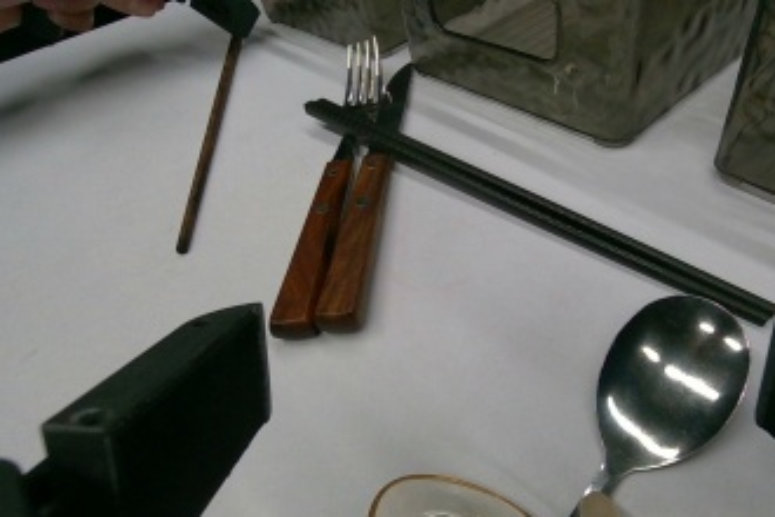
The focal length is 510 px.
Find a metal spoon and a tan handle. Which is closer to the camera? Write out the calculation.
Metal spoon: at (672, 379), depth ≈ 13.8 cm
Tan handle: at (292, 316), depth ≈ 17.5 cm
Comparison: 13.8 < 17.5
Closer to the camera: metal spoon
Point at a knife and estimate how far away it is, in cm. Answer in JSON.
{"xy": [341, 311], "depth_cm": 17.2}
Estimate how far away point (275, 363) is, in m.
0.18
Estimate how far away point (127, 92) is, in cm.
35.6
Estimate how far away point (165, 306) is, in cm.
20.5
